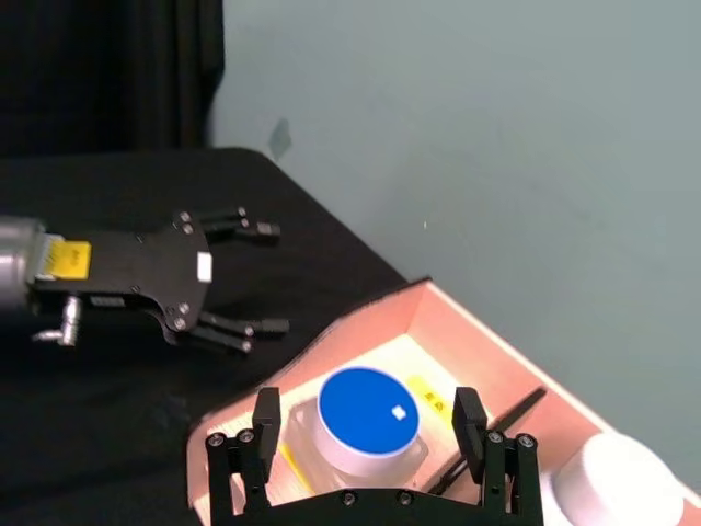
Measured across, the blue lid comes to 5 cm.
